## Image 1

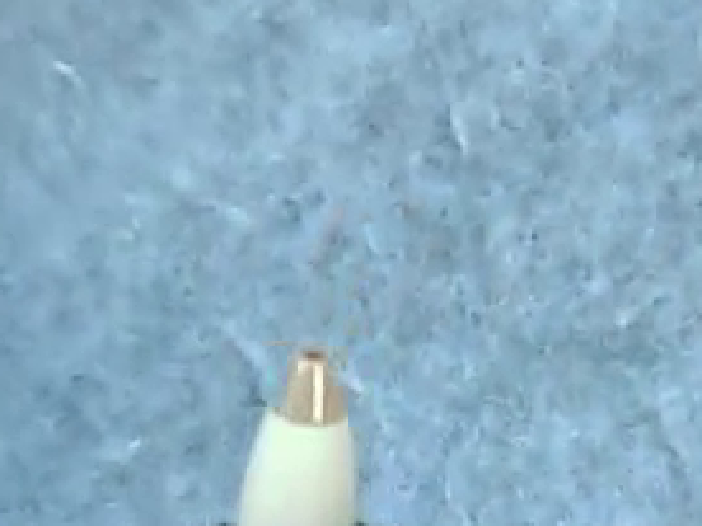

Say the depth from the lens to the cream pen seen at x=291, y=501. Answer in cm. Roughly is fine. I'd estimate 12 cm.
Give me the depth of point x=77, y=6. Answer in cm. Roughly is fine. The depth is 21 cm.
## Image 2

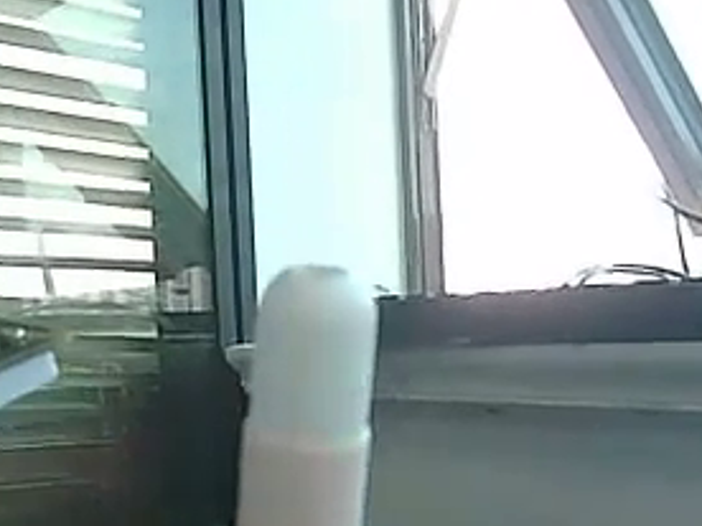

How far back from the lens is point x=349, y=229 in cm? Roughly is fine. 87 cm, roughly.
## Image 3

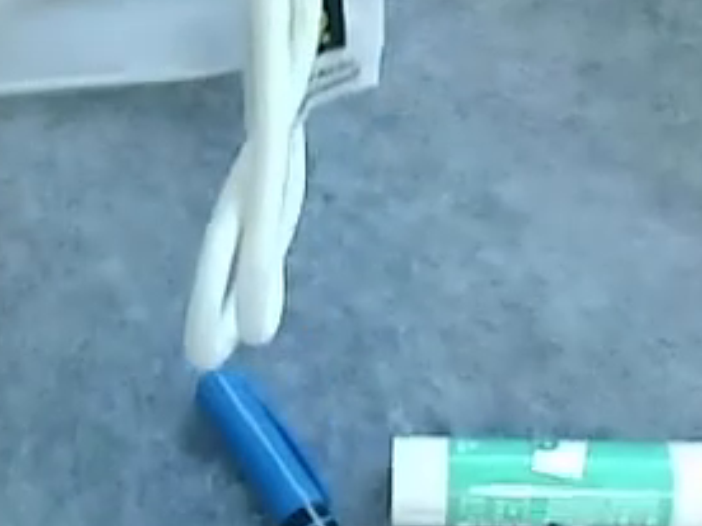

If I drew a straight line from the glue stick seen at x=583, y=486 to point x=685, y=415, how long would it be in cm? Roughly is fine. Roughly 4 cm.
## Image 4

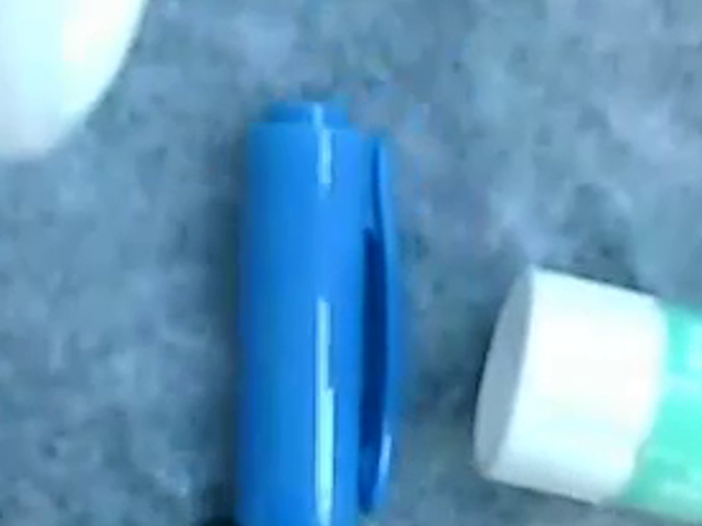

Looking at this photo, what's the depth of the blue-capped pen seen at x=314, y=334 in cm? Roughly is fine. Approximately 11 cm.
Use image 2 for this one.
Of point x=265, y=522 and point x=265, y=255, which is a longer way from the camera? The farther one is point x=265, y=255.
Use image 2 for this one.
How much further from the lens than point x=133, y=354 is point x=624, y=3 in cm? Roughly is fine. Point x=624, y=3 is 24 cm farther back.
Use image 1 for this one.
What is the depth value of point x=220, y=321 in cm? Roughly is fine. It's 22 cm away.
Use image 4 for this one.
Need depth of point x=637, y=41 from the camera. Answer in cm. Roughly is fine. That's 11 cm.
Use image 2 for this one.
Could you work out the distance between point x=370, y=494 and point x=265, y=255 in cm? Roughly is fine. My estimate is 21 cm.
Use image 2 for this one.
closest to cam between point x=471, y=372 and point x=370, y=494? That's point x=471, y=372.
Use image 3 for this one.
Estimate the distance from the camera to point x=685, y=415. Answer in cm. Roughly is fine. Looks like 27 cm.
